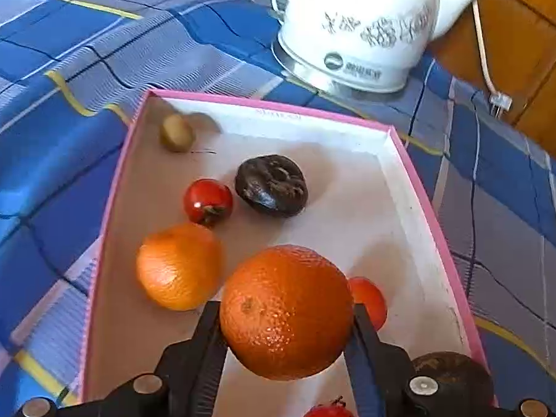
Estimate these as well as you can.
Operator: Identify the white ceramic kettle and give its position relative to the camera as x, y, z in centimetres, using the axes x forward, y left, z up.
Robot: (28.9, -6.9, 18.0)
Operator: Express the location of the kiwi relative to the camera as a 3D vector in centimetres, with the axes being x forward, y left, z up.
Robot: (23.1, 6.7, 5.2)
